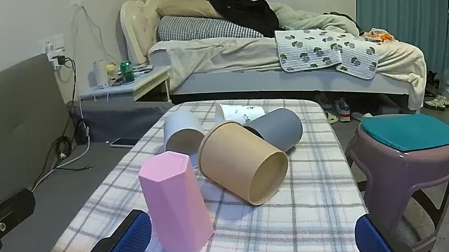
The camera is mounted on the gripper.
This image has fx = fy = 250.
On the horizontal interval spanning the centers of the light blue-white cup at [183, 128] and the grey cup at [279, 127], which end, left or right, is the light blue-white cup at [183, 128] at?
Options: right | left
left
Would the teal cushion at [405, 132] be on the right or left hand side of a person looking over the camera's shoulder?
Options: left | right
right
If the image were rotated 180 degrees in its own plane, which side of the grey cup at [279, 127] would the light blue-white cup at [183, 128] be on, left or right?
Options: right | left
right
